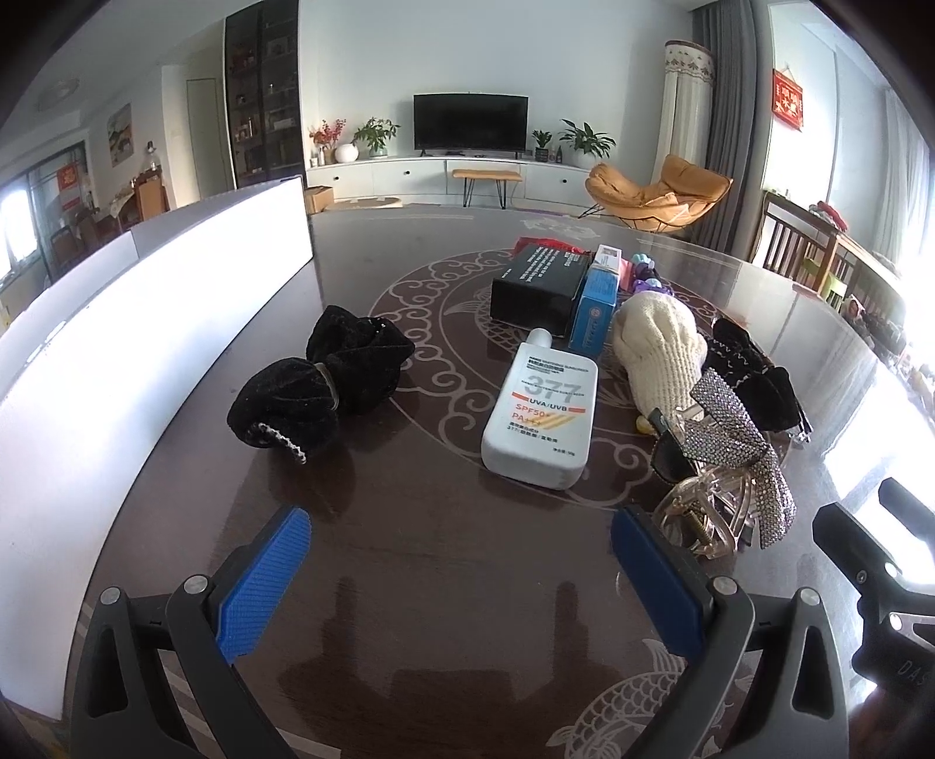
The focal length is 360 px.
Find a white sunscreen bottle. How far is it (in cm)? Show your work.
Position in the image: (541, 418)
Edges: (499, 394), (592, 431)
Apparent size = √((592 − 499)² + (431 − 394)²) = 100 px
Physical size ≈ 4.7 cm
Distance from the camera = focal length × physical size / apparent size = 360 × 4.7 / 100 = 16.9 cm
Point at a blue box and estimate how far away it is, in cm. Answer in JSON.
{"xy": [596, 310], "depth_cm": 20.6}
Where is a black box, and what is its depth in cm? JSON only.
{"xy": [538, 284], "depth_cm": 23.1}
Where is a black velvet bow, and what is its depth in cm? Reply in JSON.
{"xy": [319, 386], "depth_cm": 15.2}
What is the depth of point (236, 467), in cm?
15.5
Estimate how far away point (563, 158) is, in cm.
236.0
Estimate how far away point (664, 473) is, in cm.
13.4
